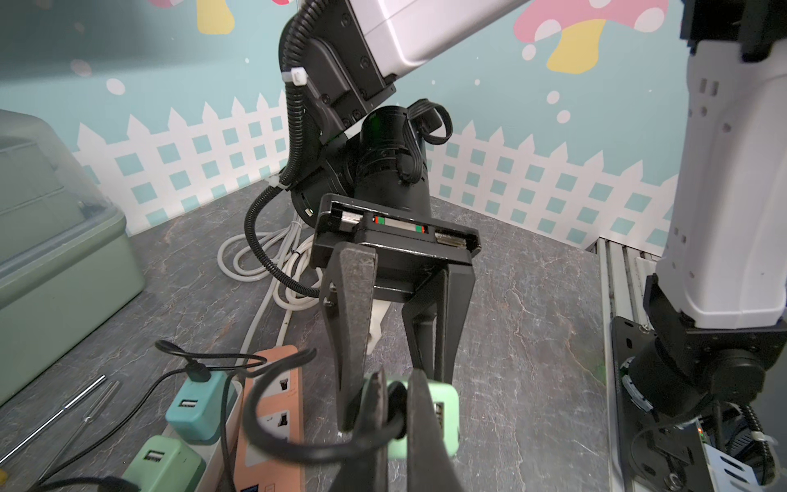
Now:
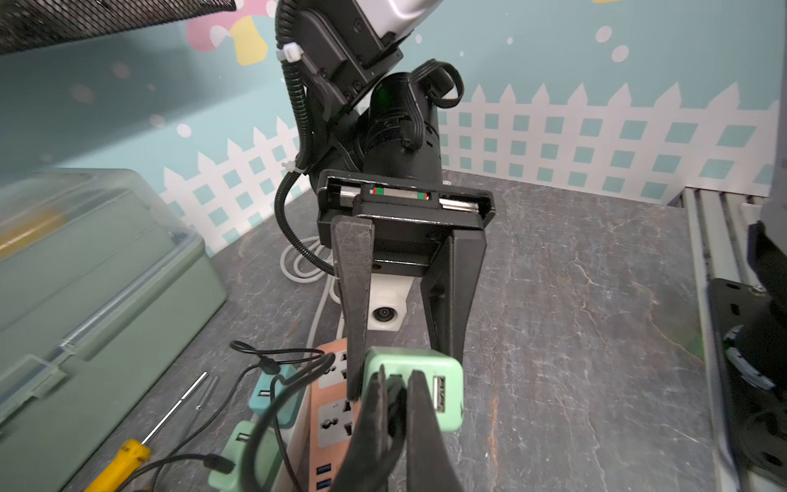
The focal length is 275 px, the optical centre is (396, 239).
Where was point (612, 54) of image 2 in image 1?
[557, 116]
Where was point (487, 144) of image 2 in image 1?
[445, 170]
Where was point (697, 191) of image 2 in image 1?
[607, 242]
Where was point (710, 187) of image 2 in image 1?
[616, 240]
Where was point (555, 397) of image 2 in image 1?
[488, 414]
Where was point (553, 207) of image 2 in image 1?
[497, 238]
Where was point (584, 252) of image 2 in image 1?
[520, 282]
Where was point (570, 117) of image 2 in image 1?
[519, 161]
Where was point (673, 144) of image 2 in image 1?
[594, 200]
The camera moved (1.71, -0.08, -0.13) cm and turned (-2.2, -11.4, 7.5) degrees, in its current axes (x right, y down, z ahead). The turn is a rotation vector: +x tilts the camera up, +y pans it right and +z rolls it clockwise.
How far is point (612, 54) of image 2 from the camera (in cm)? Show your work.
In image 1: (557, 116)
Lens distortion: small, but non-square pixels can throw off triangulation
Depth ≈ 42.5 cm
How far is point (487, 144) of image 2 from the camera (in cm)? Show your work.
In image 1: (445, 170)
Lens distortion: small
With the camera's turn undone = (445, 170) rotated by (2.2, 11.4, -7.5) degrees = (494, 145)
Disparity in x = 494 - 487 = 7 px, too small to triangulate
Depth ≈ 62.2 cm
